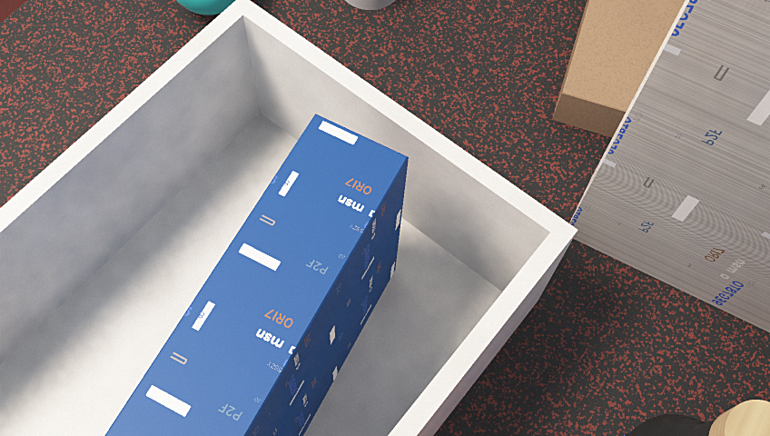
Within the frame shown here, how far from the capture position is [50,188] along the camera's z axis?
1.629 feet

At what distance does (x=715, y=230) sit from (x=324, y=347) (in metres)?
0.25

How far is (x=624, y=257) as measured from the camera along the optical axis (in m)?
0.61

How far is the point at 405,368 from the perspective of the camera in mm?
577

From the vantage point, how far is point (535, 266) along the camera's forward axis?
0.48m

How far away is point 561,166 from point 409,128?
176 millimetres

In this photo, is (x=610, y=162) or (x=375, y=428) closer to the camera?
(x=610, y=162)

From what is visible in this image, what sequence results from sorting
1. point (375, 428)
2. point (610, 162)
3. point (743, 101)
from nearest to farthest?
point (743, 101), point (610, 162), point (375, 428)

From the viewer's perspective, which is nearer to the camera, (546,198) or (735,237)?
(735,237)

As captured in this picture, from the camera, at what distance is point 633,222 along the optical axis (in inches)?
22.38

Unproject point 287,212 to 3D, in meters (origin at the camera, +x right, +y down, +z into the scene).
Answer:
(-0.050, -0.003, 0.444)

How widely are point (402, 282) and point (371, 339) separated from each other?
1.84 inches

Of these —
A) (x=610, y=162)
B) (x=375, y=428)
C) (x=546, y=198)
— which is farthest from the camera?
(x=546, y=198)

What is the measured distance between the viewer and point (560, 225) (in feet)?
1.63

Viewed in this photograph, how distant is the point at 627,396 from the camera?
577 millimetres

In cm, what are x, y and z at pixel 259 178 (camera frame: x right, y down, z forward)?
(-9.2, -2.9, 63.4)

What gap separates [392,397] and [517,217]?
0.15 meters

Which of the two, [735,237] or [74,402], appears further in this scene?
[74,402]

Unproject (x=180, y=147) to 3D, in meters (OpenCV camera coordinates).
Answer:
(-0.139, -0.048, 0.590)

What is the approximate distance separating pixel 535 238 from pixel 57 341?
0.32 metres

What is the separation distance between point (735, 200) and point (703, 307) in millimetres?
134

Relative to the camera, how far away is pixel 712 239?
54.0cm

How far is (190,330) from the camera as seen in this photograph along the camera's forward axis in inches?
16.36
